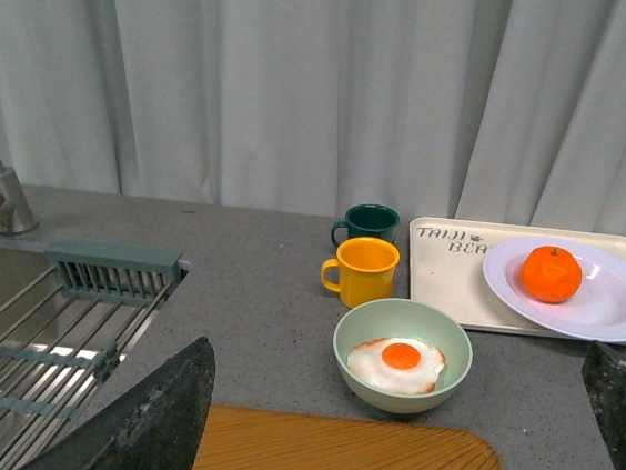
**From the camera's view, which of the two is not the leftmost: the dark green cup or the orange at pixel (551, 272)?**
the orange

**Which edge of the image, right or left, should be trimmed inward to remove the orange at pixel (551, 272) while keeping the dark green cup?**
right

